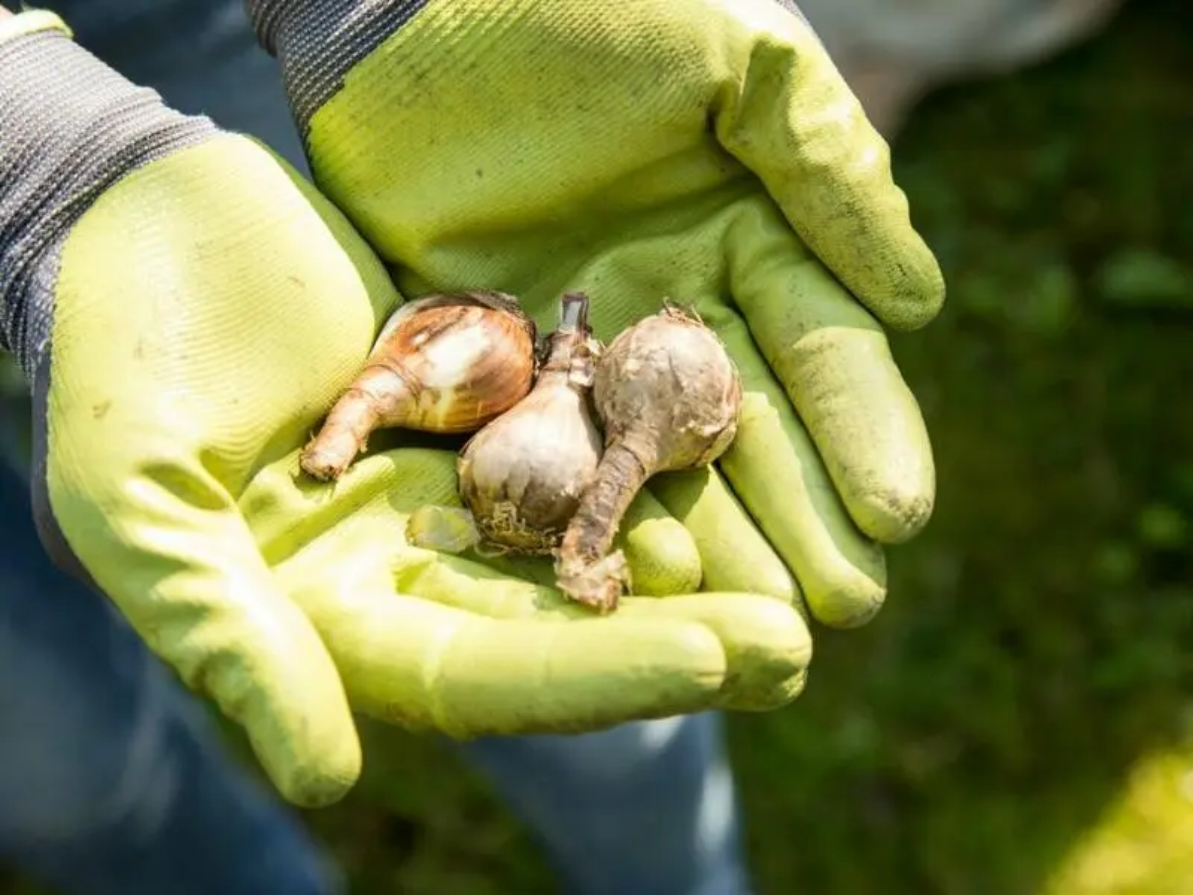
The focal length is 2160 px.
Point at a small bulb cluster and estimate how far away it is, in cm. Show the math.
Location: (542, 422)
Edges: (330, 413), (735, 431)
Size in pixels = √((735 − 330)² + (431 − 413)²) = 405 px
Actual size ≈ 10.5 cm
Depth = focal length × actual size ÷ size in pixels = 2160 × 10.5 ÷ 405 = 56.0 cm
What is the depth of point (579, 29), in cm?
57.1
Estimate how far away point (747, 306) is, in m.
0.596
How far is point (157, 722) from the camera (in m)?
0.726
